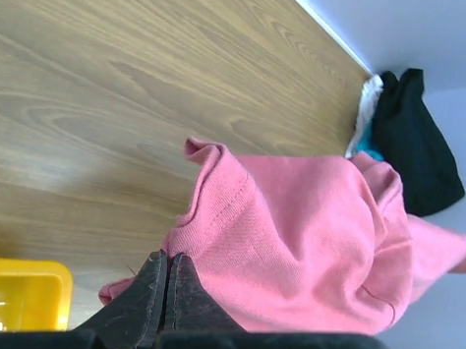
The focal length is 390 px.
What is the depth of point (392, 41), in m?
0.695
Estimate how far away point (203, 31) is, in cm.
47.2
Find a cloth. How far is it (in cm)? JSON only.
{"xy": [407, 138], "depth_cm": 68.0}
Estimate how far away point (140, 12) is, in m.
0.408
